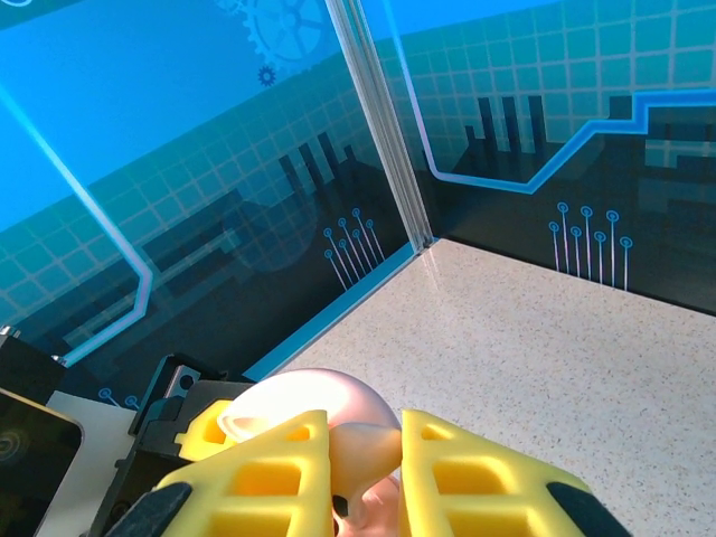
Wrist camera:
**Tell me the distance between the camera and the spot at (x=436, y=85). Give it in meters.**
around 0.710 m

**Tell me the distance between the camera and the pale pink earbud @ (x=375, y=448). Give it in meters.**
around 0.090 m

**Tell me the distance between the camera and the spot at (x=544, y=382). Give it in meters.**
around 0.578 m

